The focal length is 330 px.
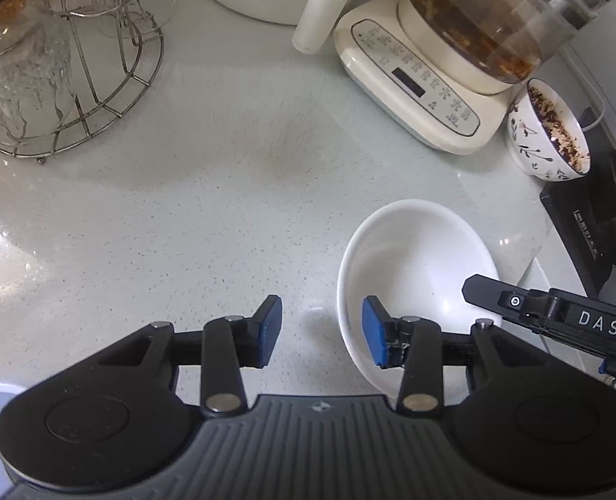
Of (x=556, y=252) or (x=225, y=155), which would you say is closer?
(x=225, y=155)

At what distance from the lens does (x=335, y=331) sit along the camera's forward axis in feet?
0.678

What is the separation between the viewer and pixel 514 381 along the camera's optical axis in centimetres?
6.1

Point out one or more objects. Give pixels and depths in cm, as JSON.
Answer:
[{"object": "plain white bowl", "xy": [417, 267], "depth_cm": 23.1}]

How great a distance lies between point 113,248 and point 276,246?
102 millimetres

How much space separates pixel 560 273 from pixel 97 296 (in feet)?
1.402

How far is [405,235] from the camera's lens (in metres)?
0.210

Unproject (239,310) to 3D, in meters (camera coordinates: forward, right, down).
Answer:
(0.192, -0.040, 0.036)

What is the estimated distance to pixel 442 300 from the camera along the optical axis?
225 millimetres

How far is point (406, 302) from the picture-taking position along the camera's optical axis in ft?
0.744

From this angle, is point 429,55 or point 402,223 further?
point 429,55

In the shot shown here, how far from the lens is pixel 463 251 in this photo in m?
0.206

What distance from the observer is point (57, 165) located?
0.172 metres

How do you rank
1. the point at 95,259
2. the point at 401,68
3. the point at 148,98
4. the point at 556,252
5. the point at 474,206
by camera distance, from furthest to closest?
the point at 556,252, the point at 474,206, the point at 401,68, the point at 148,98, the point at 95,259

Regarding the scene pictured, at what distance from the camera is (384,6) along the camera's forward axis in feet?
0.853

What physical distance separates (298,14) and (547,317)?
0.291 m

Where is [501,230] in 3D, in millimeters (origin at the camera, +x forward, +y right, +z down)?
(278, 182, -16)

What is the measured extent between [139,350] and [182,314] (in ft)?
0.328
